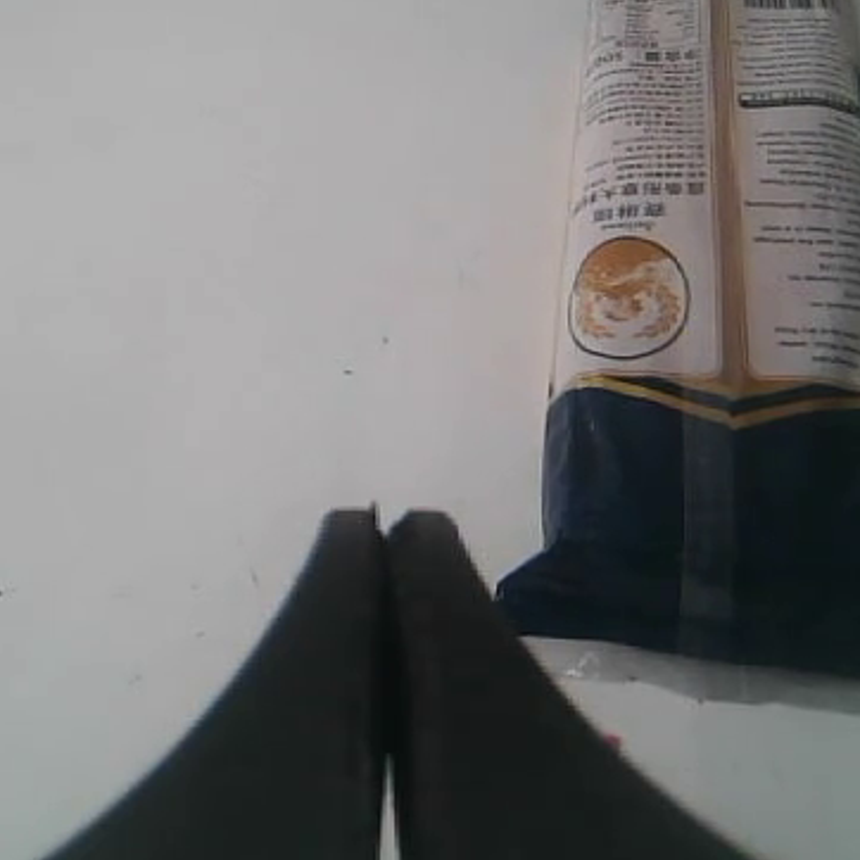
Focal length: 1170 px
i need the depth for the packet at (732, 291)
A) 17.0 centimetres
B) 46.8 centimetres
C) 77.5 centimetres
D) 28.2 centimetres

D) 28.2 centimetres

Which way to the packet at (732, 291) from the tool tip, left or right?
A) right
B) left

A) right

